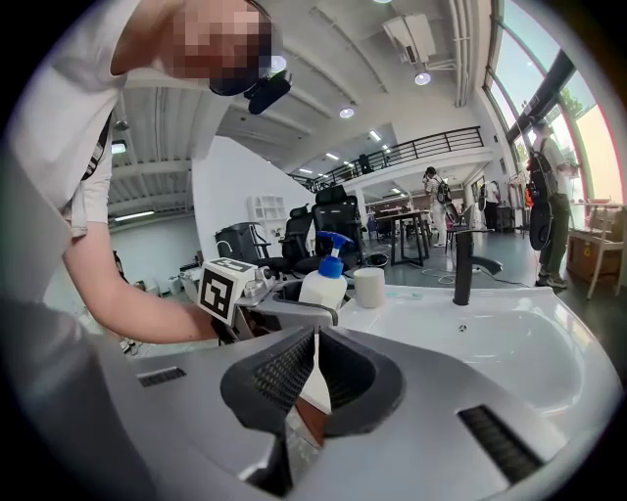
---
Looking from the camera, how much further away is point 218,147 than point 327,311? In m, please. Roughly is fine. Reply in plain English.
About 2.6 metres.
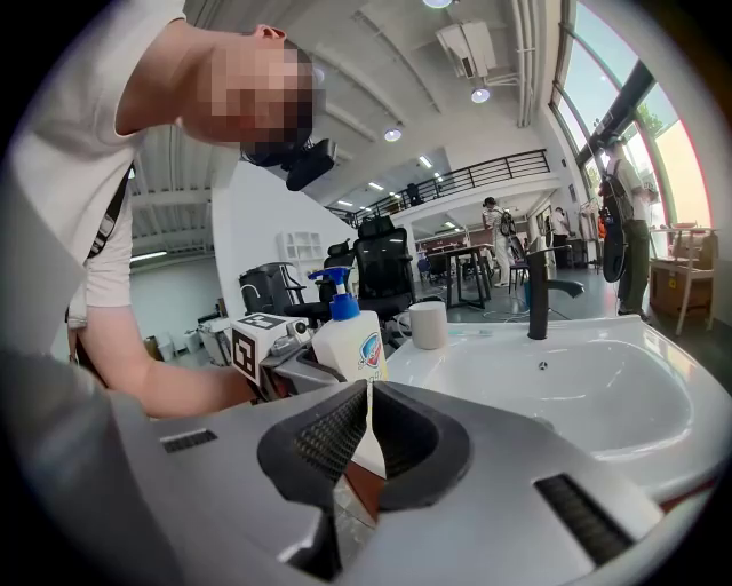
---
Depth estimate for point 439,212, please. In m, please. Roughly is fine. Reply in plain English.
Point 439,212 sits about 5.4 metres away.
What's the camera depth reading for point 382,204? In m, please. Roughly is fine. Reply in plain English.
Around 7.3 metres.
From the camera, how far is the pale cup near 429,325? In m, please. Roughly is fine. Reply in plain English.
0.4 metres, roughly.
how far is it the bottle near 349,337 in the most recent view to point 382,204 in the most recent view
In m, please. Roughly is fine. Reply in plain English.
8.3 metres
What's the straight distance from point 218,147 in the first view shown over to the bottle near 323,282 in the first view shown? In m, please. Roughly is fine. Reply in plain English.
It's about 4.4 metres.
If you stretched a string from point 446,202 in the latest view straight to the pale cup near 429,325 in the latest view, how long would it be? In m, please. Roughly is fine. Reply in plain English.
Roughly 6.2 metres in a straight line.
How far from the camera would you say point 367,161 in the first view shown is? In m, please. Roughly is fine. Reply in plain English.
Looks like 5.6 metres.
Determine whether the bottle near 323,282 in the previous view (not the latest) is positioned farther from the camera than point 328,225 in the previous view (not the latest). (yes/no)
No.
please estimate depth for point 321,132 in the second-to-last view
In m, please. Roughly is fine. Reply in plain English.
It's about 6.1 metres away.
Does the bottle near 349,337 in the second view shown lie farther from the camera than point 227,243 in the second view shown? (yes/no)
No.
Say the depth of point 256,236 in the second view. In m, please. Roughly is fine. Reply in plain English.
Close to 2.9 metres.
